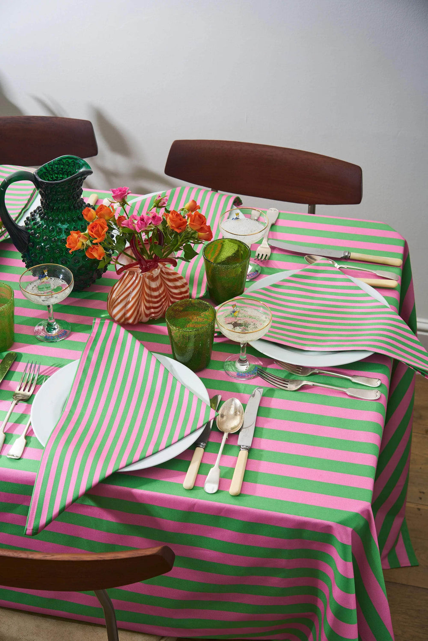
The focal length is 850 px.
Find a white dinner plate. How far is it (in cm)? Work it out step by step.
Location: (61, 391)
Edges: (33, 404), (208, 404)
Span in pixels = 208 − 33 = 175 px
Actual span ≈ 25.8 cm
Distance = focal length × actual span ÷ span in pixels = 850 × 25.8 ÷ 175 = 125.3 cm
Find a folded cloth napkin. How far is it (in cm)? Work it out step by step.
Location: (111, 420)
Edges: (27, 532), (158, 361)
Span in pixels = √((158 − 27)² + (532 − 361)²) = 215 px
Actual span ≈ 30.9 cm
Distance = focal length × actual span ÷ span in pixels = 850 × 30.9 ÷ 215 = 122.2 cm
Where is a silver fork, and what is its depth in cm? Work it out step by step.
Location: (299, 384)
Edges: (257, 373), (379, 397)
Span in pixels = √((379 − 257)² + (397 − 373)²) = 124 px
Actual span ≈ 18.9 cm
Distance = focal length × actual span ÷ span in pixels = 850 × 18.9 ÷ 124 = 129.6 cm
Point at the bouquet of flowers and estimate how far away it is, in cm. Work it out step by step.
Location: (140, 232)
Edges: (66, 238), (210, 229)
Span in pixels = √((210 − 66)² + (238 − 229)²) = 144 px
Actual span ≈ 22.6 cm
Distance = focal length × actual span ÷ span in pixels = 850 × 22.6 ÷ 144 = 133.4 cm
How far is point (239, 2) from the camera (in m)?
2.130
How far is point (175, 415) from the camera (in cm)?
122.7
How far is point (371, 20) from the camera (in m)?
2.053
